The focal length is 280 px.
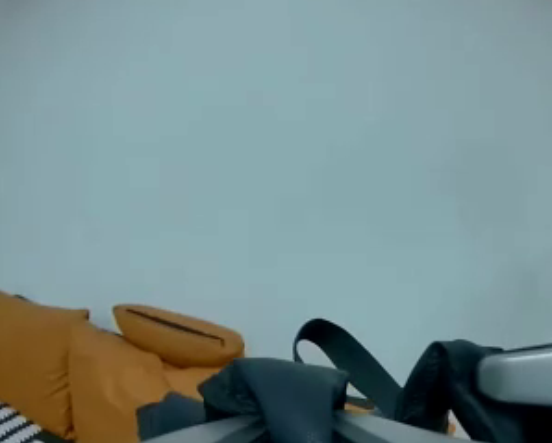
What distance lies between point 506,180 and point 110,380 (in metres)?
1.222

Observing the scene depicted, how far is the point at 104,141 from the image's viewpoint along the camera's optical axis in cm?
90.1

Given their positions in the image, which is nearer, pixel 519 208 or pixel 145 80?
pixel 519 208

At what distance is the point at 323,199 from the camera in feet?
2.503

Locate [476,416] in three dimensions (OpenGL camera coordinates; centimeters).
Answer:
(11.6, -10.8, -11.1)

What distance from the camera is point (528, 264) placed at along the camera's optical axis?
0.638 meters

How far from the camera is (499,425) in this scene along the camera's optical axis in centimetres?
10.2

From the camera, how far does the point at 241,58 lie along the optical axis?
852 millimetres

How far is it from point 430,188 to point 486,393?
2.329ft

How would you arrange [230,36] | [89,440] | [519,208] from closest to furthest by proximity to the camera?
[89,440]
[519,208]
[230,36]

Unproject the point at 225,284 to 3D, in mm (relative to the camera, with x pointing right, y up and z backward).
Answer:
(-148, -177, -783)

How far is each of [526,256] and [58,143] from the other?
5.331ft

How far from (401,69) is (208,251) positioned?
782mm

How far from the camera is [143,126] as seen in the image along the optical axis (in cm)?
88.0

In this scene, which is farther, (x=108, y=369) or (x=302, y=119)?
(x=302, y=119)

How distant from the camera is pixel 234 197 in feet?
2.639

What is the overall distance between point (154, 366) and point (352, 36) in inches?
42.91

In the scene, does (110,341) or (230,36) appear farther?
(230,36)

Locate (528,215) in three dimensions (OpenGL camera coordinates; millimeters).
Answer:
(746, 52, -655)

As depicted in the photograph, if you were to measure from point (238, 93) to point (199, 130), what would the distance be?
159mm

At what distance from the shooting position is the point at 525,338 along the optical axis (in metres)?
0.610

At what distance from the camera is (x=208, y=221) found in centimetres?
81.0

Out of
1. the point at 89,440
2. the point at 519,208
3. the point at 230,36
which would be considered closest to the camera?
the point at 89,440
